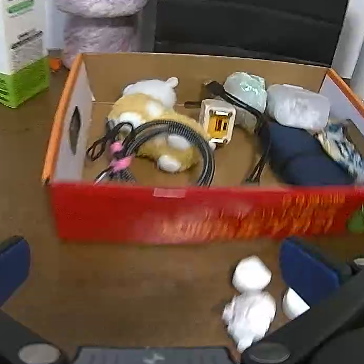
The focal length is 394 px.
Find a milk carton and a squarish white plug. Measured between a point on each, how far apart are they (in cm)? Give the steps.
Milk carton: pixel (5, 12), depth ≈ 40.0 cm
Squarish white plug: pixel (218, 123), depth ≈ 41.3 cm
Gap in the image plane ≈ 26.5 cm
Depth gap = 41.3 - 40.0 = 1.3 cm
Total distance = sqrt(gap in the image plane^2 + depth gap^2) = sqrt(26.5^2 + 1.3^2) = 26.5 cm
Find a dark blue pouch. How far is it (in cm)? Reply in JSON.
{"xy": [302, 157], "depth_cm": 38.1}
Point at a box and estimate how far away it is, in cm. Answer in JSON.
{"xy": [229, 212], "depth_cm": 30.2}
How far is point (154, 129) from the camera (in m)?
0.369
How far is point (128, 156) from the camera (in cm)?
36.1
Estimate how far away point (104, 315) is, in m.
0.271
